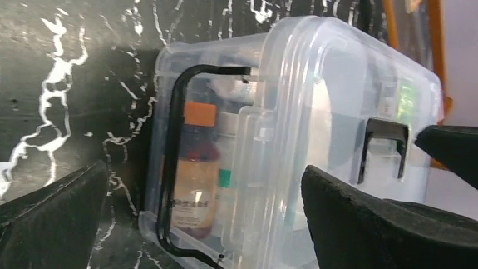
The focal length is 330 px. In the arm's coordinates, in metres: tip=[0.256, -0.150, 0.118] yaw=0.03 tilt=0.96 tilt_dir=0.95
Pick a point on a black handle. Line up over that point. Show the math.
Black handle: pixel (175, 120)
Where the gripper would land: (106, 139)
Gap right in the image ~ 0.011 m
Gap up in the image ~ 0.020 m
Image right, in the arm's axes = (cos(yaw), sin(yaw)) = (cos(0.03), sin(0.03)) = (1.000, 0.030)
Image up, in the arm's axes = (-sin(yaw), cos(yaw)) = (-0.030, 1.000)
Move = gap right * image right + gap up * image up = 0.011 * (1.000, 0.030) + 0.020 * (-0.030, 1.000) = (0.010, 0.020) m
Goal = tip + move = (0.256, -0.150) + (0.010, 0.020) = (0.266, -0.130) m
Length of the move = sqrt(0.010**2 + 0.020**2) = 0.022 m
Already lined up (within 0.02 m)? 0.022 >= 0.02, so no
